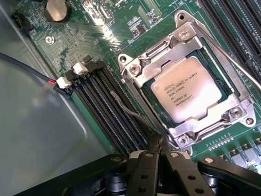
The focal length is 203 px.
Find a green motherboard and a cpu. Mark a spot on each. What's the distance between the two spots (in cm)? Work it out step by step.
Green motherboard: pixel (86, 38), depth ≈ 17.0 cm
Cpu: pixel (185, 90), depth ≈ 15.1 cm
Gap in the image plane ≈ 9.1 cm
Depth gap = 17.0 - 15.1 = 1.9 cm
Distance = √(gap in the image plane² + depth gap²) = √(9.1² + 1.9²) = 9.3 cm
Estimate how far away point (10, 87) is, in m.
0.14
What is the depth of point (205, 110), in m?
0.15
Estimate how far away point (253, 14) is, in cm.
13.3
